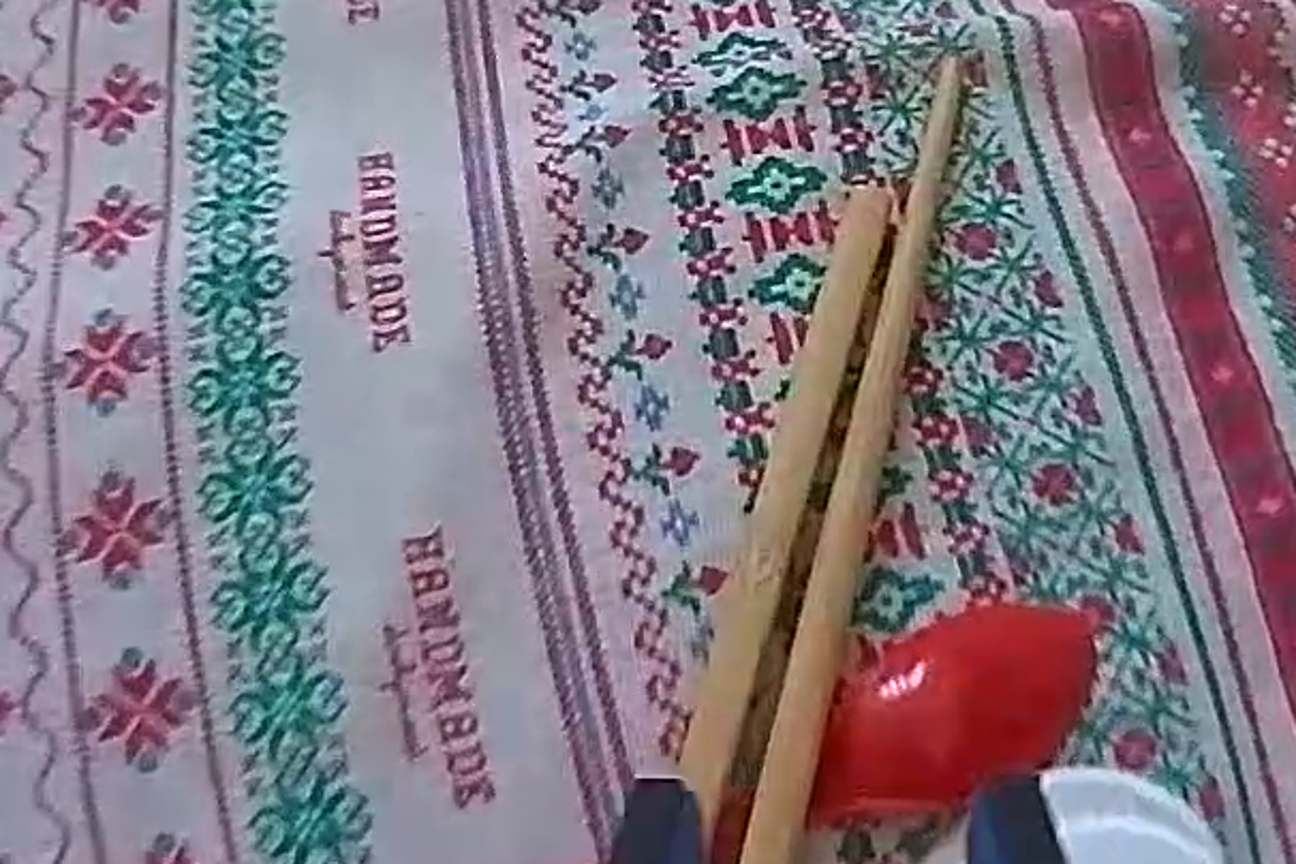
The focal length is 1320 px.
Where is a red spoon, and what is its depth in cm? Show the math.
Pixel: (982, 691)
Opposite edges: (819, 767), (1093, 646)
Size in pixels = √((1093 - 819)² + (767 - 646)²) = 300 px
Real size ≈ 4.6 cm
Depth = focal length · real size / size in pixels = 1320 · 4.6 / 300 = 20.2 cm
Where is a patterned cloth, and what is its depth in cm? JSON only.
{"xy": [150, 43], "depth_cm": 21.7}
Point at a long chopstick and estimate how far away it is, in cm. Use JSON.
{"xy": [828, 614], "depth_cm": 19.1}
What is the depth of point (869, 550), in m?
0.205
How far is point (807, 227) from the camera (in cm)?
21.9
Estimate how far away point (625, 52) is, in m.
0.230
